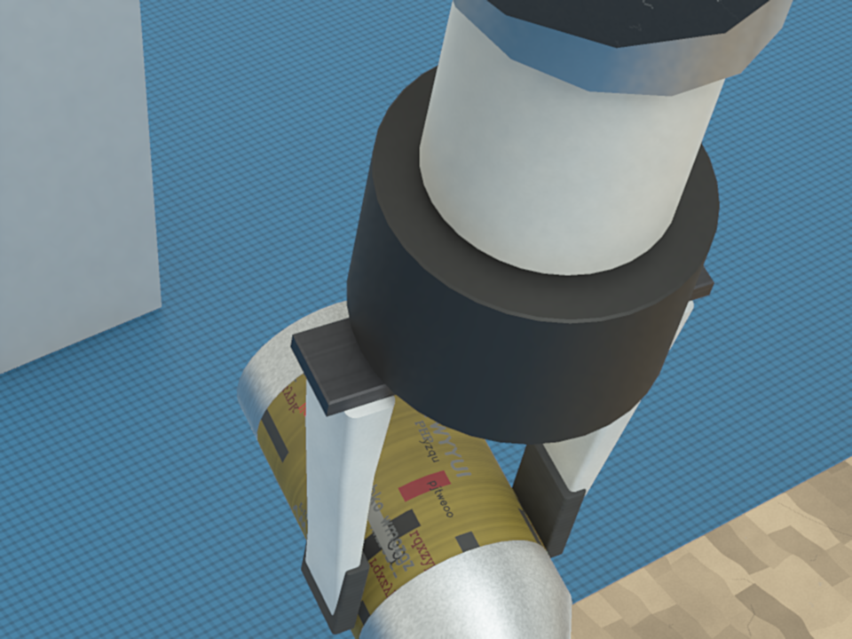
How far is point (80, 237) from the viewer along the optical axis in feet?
7.214

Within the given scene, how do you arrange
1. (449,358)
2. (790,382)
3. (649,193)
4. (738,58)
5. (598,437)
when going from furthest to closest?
1. (790,382)
2. (598,437)
3. (449,358)
4. (649,193)
5. (738,58)

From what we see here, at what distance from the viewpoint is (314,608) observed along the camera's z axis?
6.600ft

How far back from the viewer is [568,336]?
1.608 feet

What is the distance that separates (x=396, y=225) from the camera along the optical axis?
1.620ft

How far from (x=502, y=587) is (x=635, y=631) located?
0.338m

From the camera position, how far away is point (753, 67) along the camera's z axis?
2.666 meters

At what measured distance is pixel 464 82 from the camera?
0.463 metres

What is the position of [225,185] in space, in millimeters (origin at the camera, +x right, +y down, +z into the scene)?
(-212, -142, 2477)

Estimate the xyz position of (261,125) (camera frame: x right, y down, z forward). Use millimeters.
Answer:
(-180, -212, 2561)

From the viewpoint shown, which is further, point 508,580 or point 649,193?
point 508,580

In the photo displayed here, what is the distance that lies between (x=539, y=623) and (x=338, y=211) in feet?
6.057

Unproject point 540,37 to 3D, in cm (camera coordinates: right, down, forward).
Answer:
(2.1, -5.1, 42.7)

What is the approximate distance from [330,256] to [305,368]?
1.857 m

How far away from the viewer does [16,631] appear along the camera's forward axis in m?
1.986

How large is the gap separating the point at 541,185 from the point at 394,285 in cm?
5.1

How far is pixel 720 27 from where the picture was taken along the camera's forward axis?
376mm

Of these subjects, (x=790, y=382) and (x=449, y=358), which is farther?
(x=790, y=382)

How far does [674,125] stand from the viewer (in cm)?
45.7

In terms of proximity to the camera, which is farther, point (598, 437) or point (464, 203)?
point (598, 437)

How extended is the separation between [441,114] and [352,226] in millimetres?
1949

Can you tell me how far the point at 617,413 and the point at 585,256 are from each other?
56 millimetres

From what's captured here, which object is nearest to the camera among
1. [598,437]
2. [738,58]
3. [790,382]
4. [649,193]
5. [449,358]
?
[738,58]
